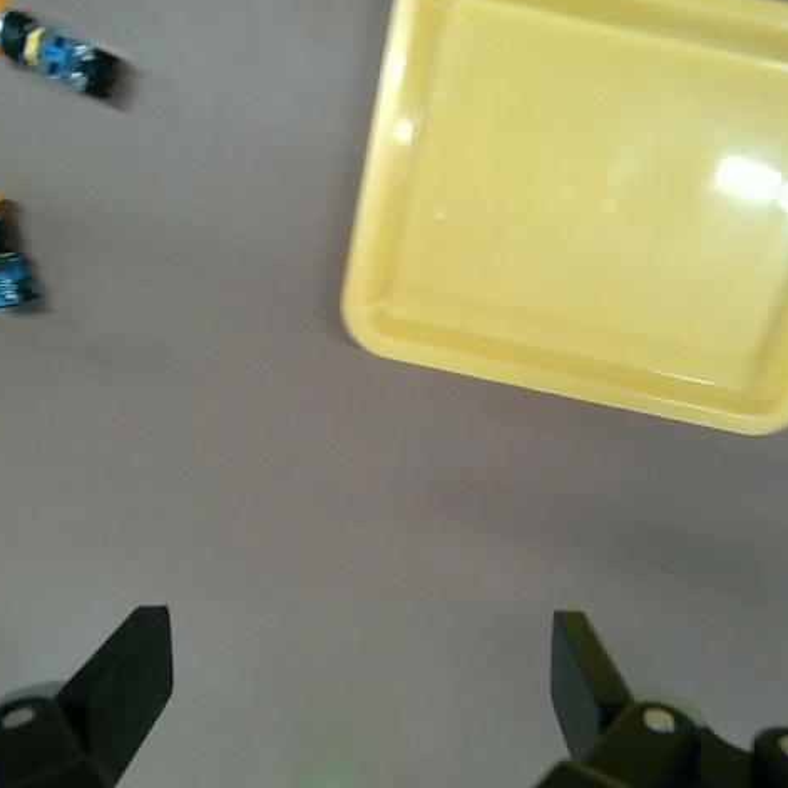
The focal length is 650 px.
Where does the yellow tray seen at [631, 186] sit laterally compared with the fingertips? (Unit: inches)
right: 6.5

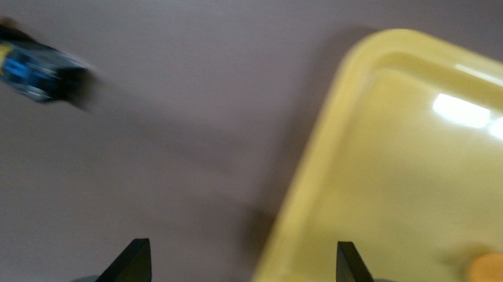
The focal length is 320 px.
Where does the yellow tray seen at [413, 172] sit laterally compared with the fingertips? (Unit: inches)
right: 5.0

